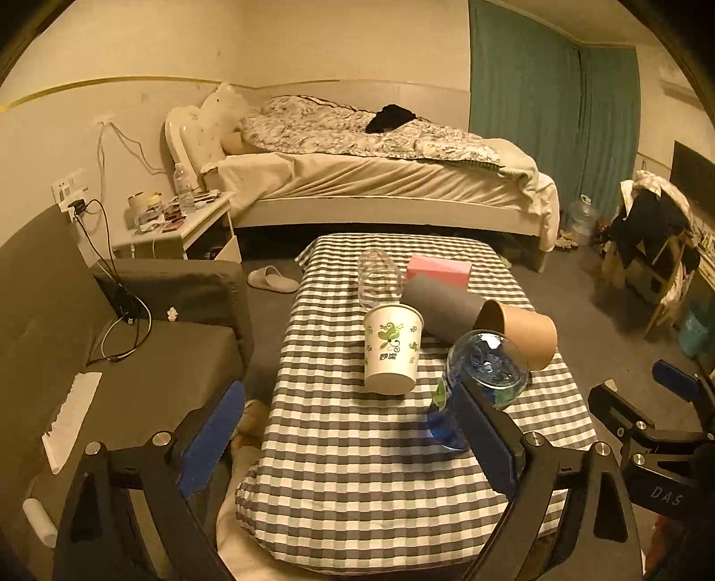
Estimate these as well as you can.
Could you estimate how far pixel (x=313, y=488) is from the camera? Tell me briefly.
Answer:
Its depth is about 21.1 cm.
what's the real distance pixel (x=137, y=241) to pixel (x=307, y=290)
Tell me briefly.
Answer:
The distance is about 81.2 cm.
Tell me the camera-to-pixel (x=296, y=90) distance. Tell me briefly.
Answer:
Somewhere near 203.7 cm.
